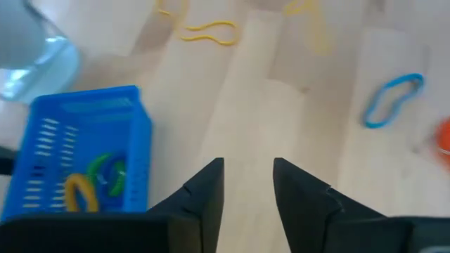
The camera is 0.234 m above the tabletop.
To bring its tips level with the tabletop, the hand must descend 0.124 m.
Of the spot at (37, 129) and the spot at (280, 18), the spot at (37, 129) is higher.
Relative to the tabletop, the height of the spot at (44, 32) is 0.041 m.
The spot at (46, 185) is 0.030 m above the tabletop.
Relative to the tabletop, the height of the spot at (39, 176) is 0.039 m.
